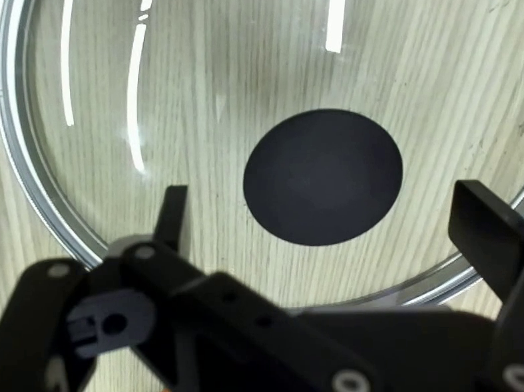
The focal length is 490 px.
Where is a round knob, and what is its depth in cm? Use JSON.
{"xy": [323, 165], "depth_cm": 17.3}
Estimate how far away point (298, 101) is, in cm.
23.4
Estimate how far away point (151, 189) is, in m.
0.256
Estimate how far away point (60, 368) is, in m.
0.088
